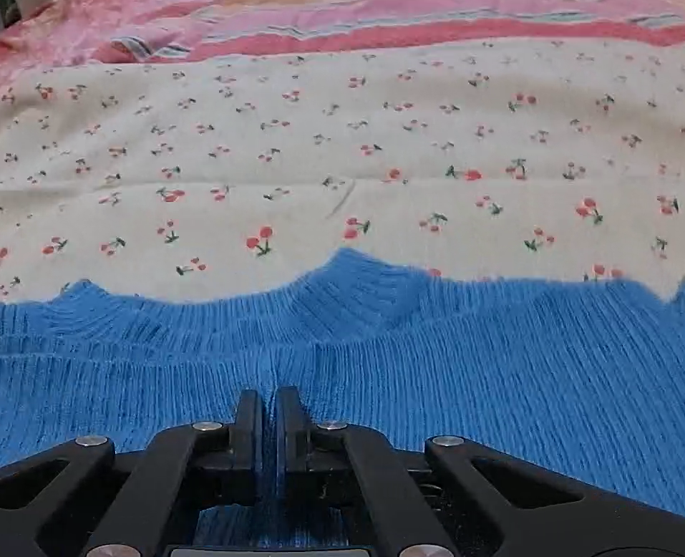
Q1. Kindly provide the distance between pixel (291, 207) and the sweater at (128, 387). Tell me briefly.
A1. The real-world distance between pixel (291, 207) and the sweater at (128, 387) is approximately 13.1 centimeters.

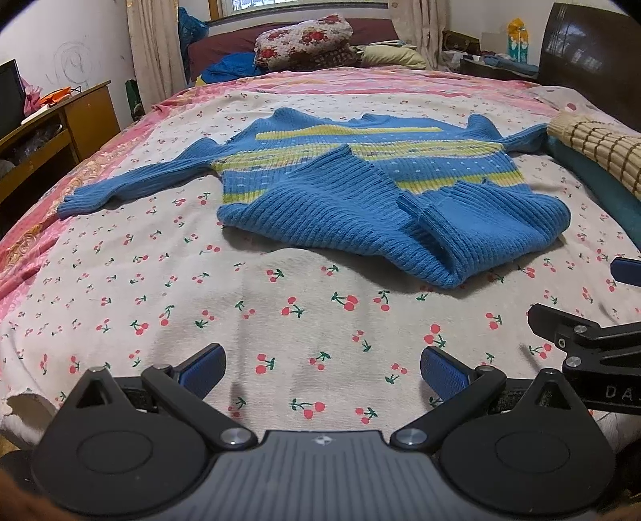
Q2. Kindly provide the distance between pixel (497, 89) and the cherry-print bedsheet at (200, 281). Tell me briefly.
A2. The real-world distance between pixel (497, 89) and the cherry-print bedsheet at (200, 281) is approximately 117.5 centimeters.

